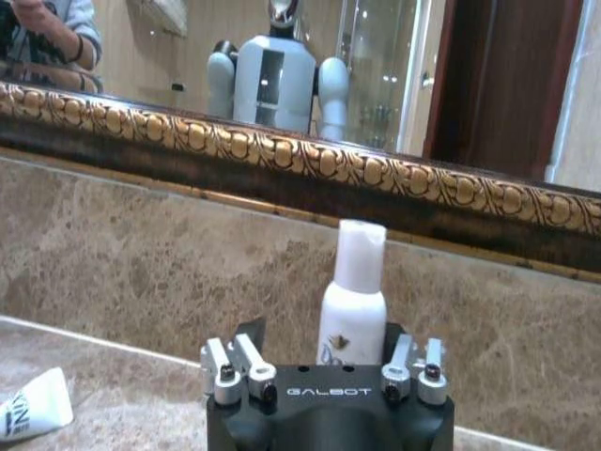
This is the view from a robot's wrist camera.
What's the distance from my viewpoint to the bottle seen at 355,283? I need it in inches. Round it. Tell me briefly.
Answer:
The camera depth at the bottle seen at 355,283 is 7in.
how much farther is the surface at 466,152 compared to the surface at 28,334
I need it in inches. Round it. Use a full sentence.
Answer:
From the camera, the surface at 466,152 is more distant than the surface at 28,334 by 32in.
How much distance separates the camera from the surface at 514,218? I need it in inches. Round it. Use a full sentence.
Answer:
The surface at 514,218 has a depth from the camera of 10in.
